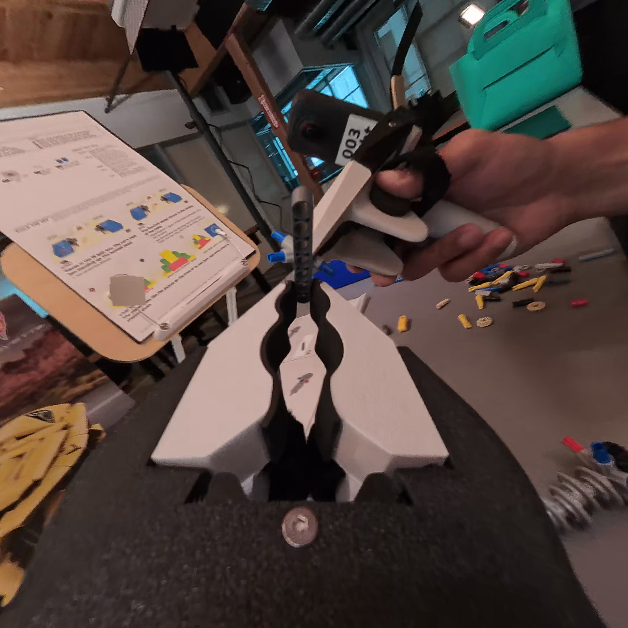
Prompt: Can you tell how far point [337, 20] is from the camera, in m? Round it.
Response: 5.08 m.

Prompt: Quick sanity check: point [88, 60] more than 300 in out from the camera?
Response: No.

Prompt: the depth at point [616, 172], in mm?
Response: 203 mm.

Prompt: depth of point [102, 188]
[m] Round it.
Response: 0.50 m.

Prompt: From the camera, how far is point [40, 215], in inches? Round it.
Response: 17 in.

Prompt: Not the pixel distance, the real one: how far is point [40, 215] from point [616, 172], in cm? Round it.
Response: 65 cm.

